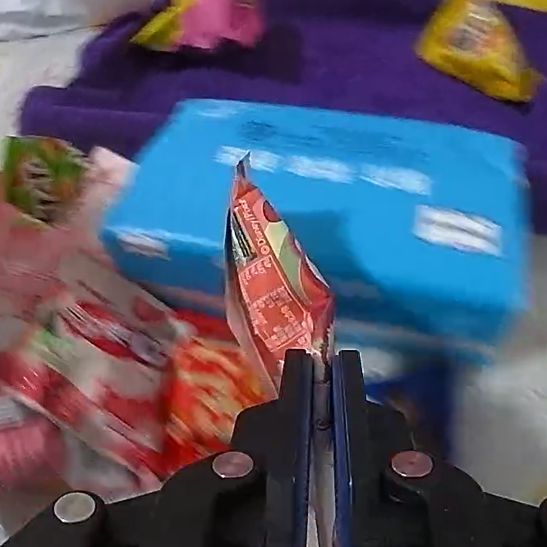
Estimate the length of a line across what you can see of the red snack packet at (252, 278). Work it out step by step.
True size ≈ 2.6 cm
Edges: (225, 297), (300, 247)
Size in pixels = √((300 - 225)² + (297 - 247)²) = 90 px
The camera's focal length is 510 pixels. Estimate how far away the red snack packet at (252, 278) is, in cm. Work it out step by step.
Distance = focal length × true size / size in pixels = 510 × 2.6 / 90 = 14.7 cm
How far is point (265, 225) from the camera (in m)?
0.142
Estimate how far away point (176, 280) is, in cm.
19.0
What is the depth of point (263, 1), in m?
0.388
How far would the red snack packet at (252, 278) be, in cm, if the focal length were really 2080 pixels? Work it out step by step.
Distance = focal length × true size / size in pixels = 2080 × 2.6 / 90 = 60.1 cm
